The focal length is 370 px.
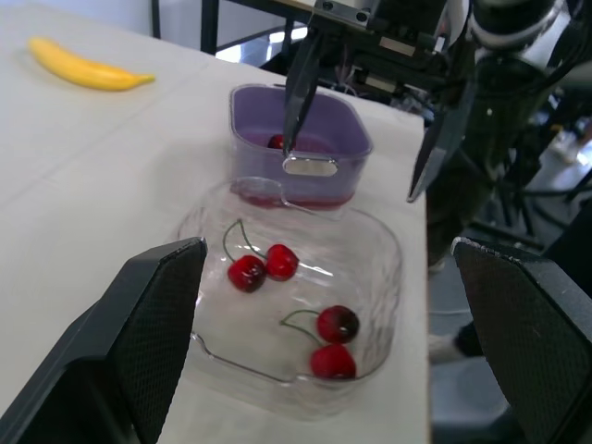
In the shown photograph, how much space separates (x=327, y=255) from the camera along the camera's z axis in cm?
35.3

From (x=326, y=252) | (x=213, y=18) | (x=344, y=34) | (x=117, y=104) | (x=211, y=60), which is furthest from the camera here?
(x=213, y=18)

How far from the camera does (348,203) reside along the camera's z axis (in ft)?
1.36

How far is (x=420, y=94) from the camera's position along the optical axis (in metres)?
0.23

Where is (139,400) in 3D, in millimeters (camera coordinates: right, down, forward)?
(-27, 31, 62)

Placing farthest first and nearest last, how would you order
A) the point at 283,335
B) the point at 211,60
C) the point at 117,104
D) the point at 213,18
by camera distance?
the point at 213,18
the point at 211,60
the point at 117,104
the point at 283,335

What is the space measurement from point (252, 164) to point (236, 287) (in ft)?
0.39

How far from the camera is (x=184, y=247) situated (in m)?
0.09

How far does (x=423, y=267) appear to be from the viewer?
1.214 feet

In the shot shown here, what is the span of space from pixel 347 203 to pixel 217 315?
7.87 inches

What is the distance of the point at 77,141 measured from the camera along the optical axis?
0.41 metres

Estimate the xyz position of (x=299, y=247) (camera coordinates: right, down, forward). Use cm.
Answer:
(0.2, 2.5, 35.2)

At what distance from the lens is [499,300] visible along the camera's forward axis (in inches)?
3.13

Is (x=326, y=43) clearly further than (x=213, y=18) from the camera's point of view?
No

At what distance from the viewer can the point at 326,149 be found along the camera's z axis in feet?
1.52

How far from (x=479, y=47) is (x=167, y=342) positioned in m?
0.32

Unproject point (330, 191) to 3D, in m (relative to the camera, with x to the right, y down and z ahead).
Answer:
(0.035, -0.031, 0.376)

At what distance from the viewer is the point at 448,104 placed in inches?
8.03

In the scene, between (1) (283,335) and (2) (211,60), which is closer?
(1) (283,335)

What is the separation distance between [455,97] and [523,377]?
0.567ft

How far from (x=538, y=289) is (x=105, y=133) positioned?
0.47 metres

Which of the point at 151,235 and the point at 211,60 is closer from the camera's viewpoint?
the point at 151,235

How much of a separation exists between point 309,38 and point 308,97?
3.4 cm
